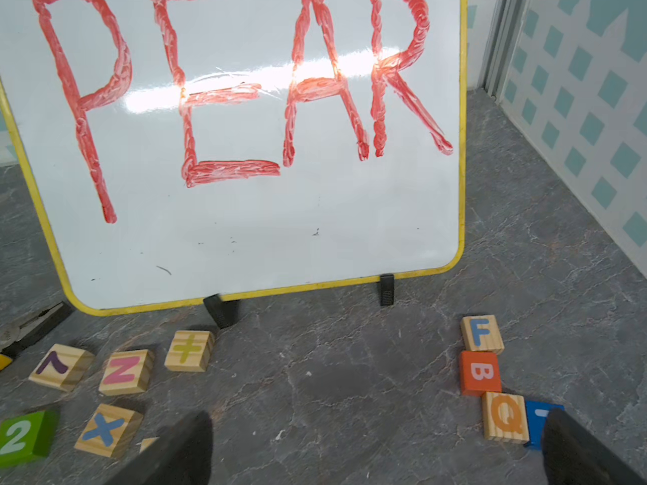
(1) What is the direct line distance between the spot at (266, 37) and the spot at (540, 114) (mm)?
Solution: roughly 414 millimetres
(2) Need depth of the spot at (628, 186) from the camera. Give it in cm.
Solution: roughly 33.7 centimetres
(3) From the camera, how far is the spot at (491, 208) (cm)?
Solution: roughly 38.3 centimetres
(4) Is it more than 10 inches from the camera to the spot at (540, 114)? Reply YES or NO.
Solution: YES
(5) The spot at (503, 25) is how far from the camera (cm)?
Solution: roughly 49.3 centimetres
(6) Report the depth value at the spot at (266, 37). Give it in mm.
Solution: roughly 282 millimetres
